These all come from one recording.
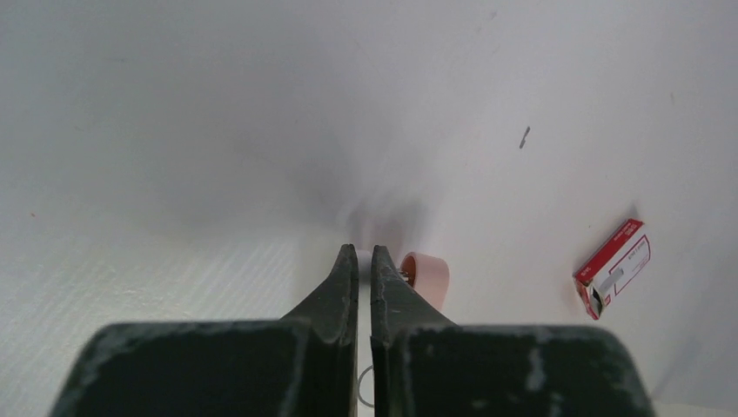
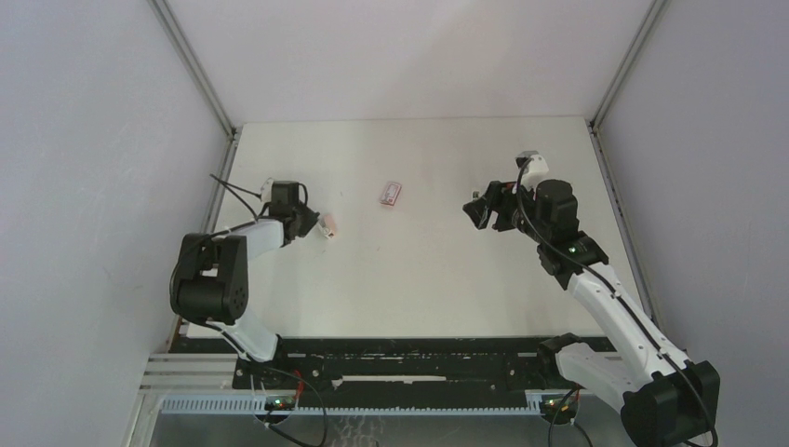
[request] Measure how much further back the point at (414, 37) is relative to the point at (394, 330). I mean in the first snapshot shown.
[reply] 8.6 centimetres
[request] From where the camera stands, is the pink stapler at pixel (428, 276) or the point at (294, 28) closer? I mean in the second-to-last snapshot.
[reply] the point at (294, 28)
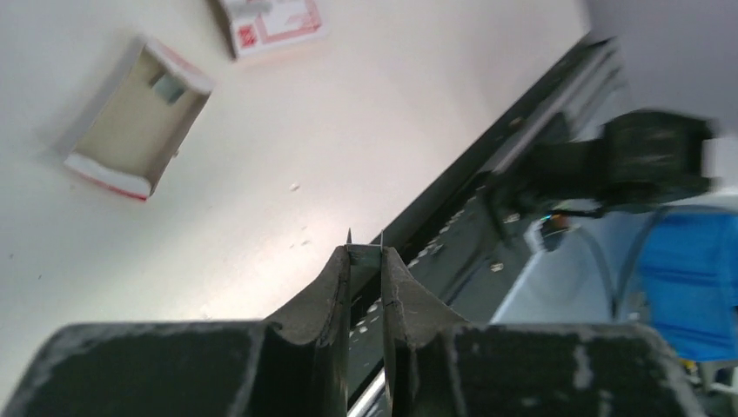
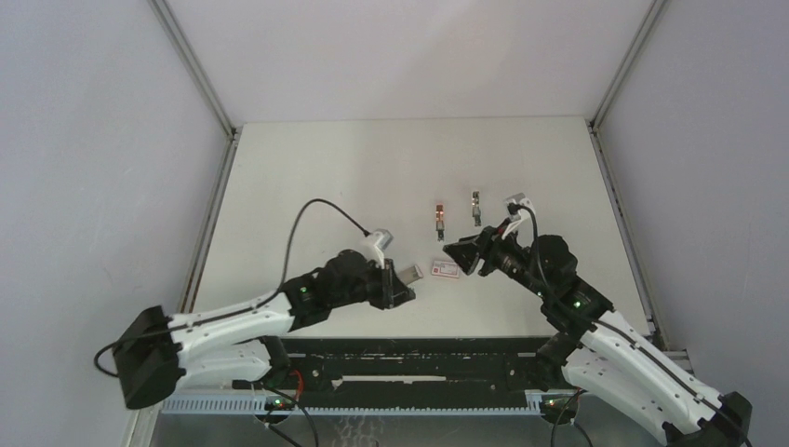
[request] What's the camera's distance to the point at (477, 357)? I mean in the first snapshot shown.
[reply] 3.2 centimetres
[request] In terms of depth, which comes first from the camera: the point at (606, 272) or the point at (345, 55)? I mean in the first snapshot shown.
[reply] the point at (345, 55)
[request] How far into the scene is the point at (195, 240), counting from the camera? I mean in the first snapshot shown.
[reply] 13.5 centimetres
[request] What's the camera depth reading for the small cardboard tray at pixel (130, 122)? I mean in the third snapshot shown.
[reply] 19.2 centimetres
